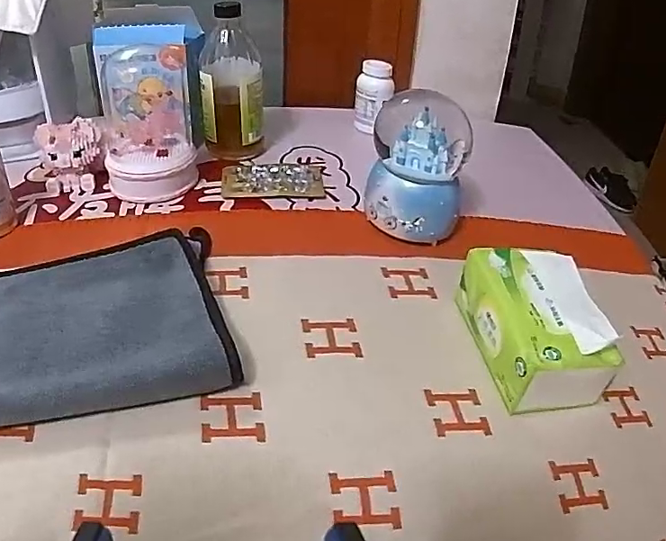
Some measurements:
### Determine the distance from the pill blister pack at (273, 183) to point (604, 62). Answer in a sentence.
The pill blister pack at (273, 183) and point (604, 62) are 305.4 centimetres apart.

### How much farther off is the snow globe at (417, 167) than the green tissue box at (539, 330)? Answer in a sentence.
Compared with the green tissue box at (539, 330), the snow globe at (417, 167) is farther from the lens by 13.8 centimetres.

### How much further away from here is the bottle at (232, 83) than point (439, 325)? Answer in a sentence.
Relative to point (439, 325), the bottle at (232, 83) is further back by 12.6 centimetres.

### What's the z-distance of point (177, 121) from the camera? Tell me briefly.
Measured from the camera, point (177, 121) is 59.7 centimetres away.

